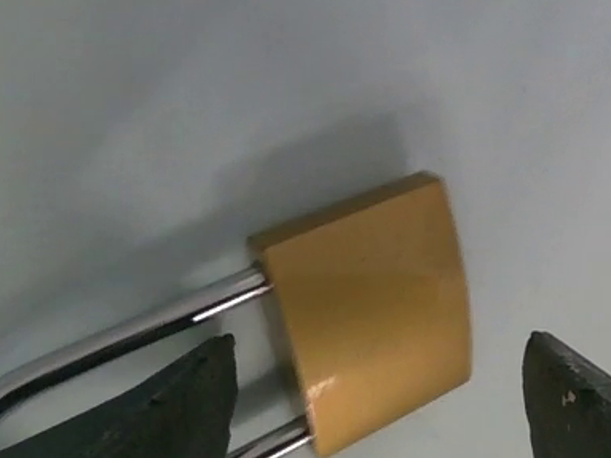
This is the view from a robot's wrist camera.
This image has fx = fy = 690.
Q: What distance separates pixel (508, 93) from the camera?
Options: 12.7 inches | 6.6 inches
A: 6.6 inches
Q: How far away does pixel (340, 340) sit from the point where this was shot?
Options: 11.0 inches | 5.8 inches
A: 5.8 inches
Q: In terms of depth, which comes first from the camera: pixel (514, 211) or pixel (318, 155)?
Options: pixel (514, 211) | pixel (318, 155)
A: pixel (318, 155)
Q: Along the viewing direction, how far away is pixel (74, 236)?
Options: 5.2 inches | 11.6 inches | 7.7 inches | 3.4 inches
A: 5.2 inches
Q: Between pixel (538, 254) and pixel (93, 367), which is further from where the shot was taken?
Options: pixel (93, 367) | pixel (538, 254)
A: pixel (538, 254)
